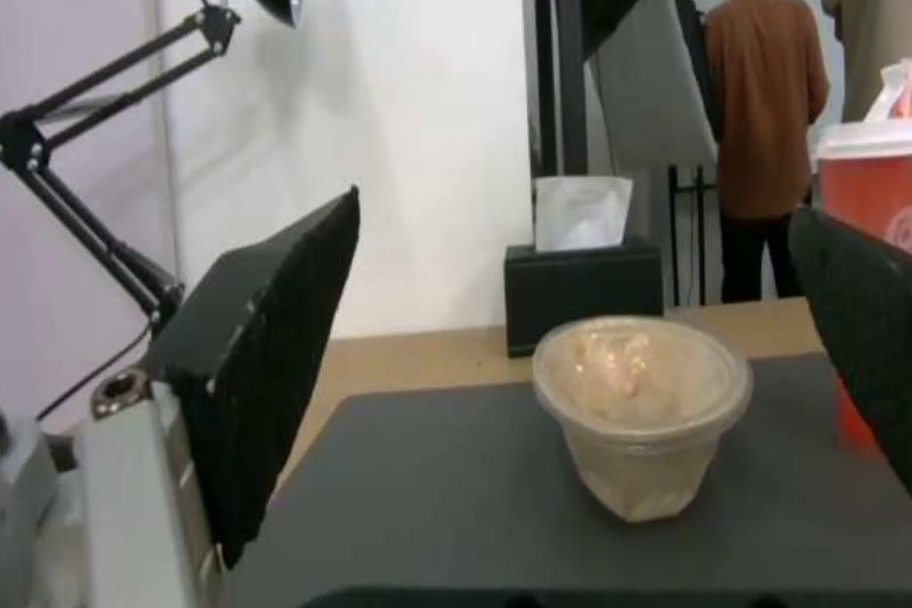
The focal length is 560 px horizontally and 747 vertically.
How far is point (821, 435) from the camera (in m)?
0.452
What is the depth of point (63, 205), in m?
0.631
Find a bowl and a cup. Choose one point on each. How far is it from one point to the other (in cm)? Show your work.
Bowl: pixel (643, 393), depth: about 46.1 cm
Cup: pixel (876, 167), depth: about 38.9 cm
Difference in the image plane: about 20.2 cm
Depth difference = 46.1 - 38.9 = 7.2 cm
Straight-line distance = sqrt(difference in the image plane^2 + depth difference^2) = sqrt(20.2^2 + 7.2^2) = 21.4 cm
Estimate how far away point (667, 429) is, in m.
0.316
